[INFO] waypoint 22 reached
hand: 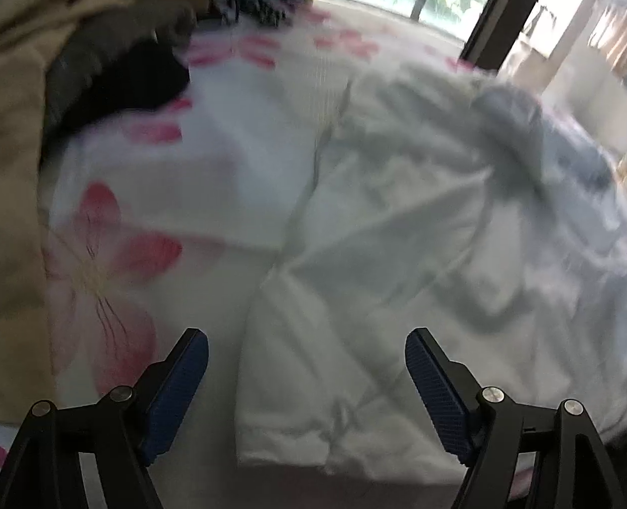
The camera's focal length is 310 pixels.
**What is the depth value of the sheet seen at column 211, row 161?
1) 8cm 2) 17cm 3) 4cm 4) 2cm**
2

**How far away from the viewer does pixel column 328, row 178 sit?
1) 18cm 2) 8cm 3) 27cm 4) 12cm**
1

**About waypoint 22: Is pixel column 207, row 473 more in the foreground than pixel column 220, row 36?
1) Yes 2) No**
1

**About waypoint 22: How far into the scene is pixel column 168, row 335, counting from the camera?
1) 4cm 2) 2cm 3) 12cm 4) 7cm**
3

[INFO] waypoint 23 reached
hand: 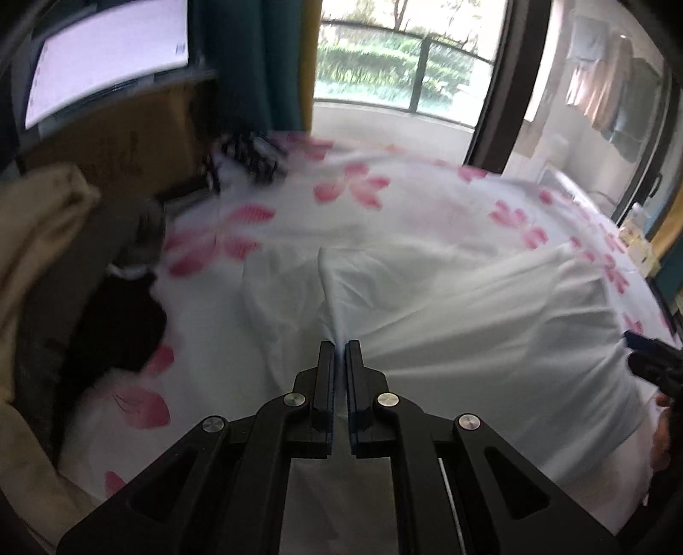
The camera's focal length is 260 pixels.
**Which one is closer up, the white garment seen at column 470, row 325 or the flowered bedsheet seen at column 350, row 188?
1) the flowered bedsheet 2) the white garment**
2

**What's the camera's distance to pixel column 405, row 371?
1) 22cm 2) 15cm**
2

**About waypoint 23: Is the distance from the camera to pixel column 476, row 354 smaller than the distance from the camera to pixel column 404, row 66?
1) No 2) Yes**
2

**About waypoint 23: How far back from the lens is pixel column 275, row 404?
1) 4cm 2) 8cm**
2

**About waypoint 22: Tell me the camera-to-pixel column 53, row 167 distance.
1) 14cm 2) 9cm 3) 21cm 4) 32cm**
1

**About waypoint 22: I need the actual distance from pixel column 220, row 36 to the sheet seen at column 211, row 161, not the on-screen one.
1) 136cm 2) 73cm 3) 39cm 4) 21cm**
4

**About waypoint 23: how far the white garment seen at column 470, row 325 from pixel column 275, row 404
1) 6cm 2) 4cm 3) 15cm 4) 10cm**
3

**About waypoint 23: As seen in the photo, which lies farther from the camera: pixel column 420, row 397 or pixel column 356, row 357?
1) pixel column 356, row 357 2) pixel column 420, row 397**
2

